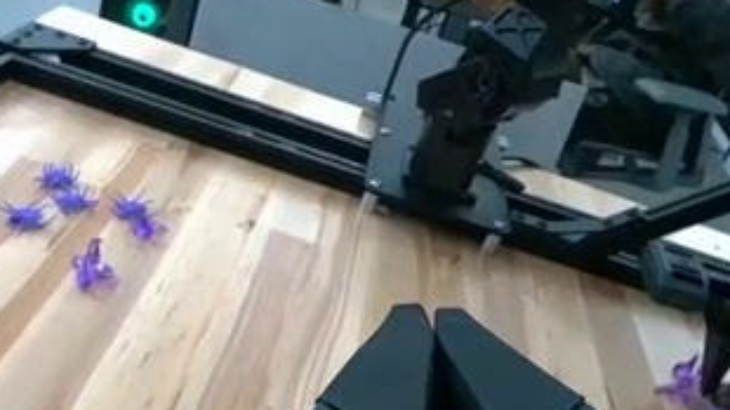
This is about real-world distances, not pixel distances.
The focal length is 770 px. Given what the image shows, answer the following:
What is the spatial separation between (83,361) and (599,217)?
465 mm

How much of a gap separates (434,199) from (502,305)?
0.110m

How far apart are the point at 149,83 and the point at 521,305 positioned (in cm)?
36.5

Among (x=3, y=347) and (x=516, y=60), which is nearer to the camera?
(x=3, y=347)

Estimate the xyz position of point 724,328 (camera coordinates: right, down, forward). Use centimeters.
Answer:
(24.1, 8.3, 50.8)

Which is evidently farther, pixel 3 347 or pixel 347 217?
pixel 347 217

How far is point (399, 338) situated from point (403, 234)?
1.704ft

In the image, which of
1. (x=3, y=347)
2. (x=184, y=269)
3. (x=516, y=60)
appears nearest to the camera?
(x=3, y=347)

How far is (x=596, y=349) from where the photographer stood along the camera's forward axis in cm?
55.6

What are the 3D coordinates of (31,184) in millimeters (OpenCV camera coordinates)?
(-223, -13, 509)

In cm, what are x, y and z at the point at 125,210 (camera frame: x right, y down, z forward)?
(-16.1, 0.4, 51.6)

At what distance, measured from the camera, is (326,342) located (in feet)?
1.532

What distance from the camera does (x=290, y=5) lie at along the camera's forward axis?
152.3cm

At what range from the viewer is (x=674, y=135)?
5.879ft

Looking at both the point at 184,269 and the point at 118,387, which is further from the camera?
the point at 184,269

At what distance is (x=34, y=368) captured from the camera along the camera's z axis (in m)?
0.381

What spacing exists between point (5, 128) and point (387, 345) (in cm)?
54.2

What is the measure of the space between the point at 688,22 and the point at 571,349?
1422 mm

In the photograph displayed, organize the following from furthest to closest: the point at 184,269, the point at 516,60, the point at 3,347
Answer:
the point at 516,60, the point at 184,269, the point at 3,347

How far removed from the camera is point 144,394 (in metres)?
0.389

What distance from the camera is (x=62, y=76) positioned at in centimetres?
61.9

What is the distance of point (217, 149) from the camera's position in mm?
630

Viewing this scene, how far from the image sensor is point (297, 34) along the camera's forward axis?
153.5 cm
